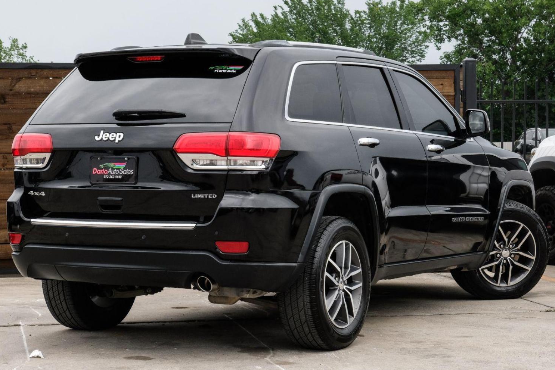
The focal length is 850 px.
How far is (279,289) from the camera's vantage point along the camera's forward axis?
4601 millimetres

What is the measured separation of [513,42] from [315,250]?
47803 mm

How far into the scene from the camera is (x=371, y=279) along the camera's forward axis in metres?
5.44

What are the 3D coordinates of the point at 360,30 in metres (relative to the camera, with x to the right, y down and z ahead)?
(5.63, -10.48, 57.76)

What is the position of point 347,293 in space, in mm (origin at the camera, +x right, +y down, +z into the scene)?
(421, 654, 5134)

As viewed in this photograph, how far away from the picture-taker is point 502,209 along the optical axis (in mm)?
6834

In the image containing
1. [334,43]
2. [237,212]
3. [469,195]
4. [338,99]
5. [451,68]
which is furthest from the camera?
[334,43]

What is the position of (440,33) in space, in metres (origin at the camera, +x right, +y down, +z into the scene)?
(10.29, -9.58, 53.71)

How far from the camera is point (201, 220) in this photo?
449 cm

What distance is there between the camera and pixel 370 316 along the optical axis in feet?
20.6

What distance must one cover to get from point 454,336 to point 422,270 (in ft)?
2.07

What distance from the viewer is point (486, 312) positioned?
21.2ft

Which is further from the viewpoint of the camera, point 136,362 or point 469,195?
point 469,195

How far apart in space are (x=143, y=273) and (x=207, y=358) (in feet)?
2.11

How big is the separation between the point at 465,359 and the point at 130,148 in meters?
2.22

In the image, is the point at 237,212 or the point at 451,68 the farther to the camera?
the point at 451,68

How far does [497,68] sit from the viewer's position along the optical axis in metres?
49.6

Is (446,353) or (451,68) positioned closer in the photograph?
(446,353)

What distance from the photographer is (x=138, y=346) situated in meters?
5.18

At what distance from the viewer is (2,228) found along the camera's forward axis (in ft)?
29.2

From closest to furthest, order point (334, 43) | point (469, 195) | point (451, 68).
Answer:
1. point (469, 195)
2. point (451, 68)
3. point (334, 43)

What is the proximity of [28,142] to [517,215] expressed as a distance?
4.05 m

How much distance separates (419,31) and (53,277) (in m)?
55.3
